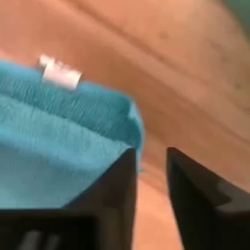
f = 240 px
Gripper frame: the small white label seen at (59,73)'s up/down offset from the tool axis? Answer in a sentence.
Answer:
According to the wrist camera, the small white label seen at (59,73) sits relative to the claw's center line at 3.0 centimetres up.
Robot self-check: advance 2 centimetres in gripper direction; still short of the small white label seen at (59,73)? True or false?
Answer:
True.
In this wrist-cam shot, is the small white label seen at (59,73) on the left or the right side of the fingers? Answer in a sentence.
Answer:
From the hand's current position, the small white label seen at (59,73) is to the left.
